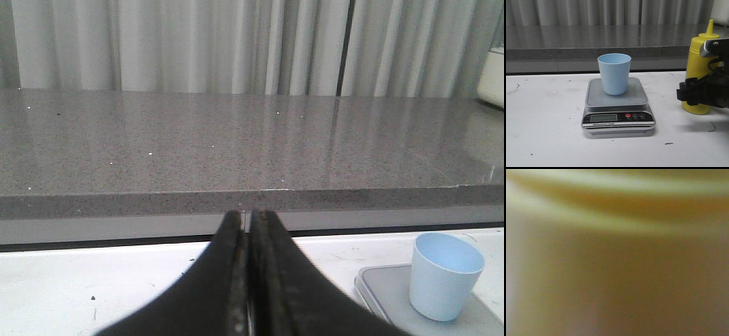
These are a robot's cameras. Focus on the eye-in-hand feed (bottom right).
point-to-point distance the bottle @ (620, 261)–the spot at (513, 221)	45 mm.
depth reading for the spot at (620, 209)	109 mm.
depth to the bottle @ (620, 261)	79 mm.
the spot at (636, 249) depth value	83 mm.
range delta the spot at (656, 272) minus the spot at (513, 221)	-28 mm.
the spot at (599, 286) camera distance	75 mm.
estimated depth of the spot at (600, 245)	84 mm.
